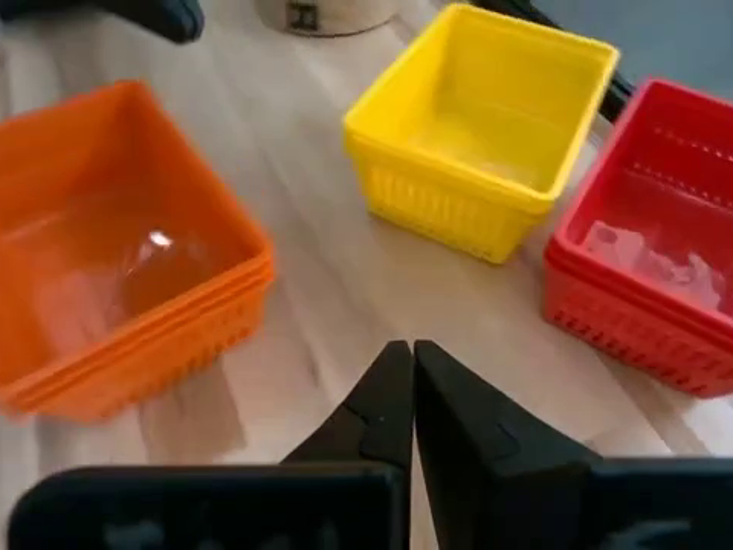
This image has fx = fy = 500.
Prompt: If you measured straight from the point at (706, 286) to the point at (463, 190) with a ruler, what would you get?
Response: 0.154m

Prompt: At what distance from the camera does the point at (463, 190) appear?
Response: 0.243m

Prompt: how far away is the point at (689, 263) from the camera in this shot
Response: 0.285m

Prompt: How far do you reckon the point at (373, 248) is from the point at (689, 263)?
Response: 0.183m

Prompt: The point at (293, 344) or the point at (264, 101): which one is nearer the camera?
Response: The point at (293, 344)

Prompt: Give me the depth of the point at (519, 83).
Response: 0.331m

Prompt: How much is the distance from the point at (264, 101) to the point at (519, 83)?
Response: 0.179m

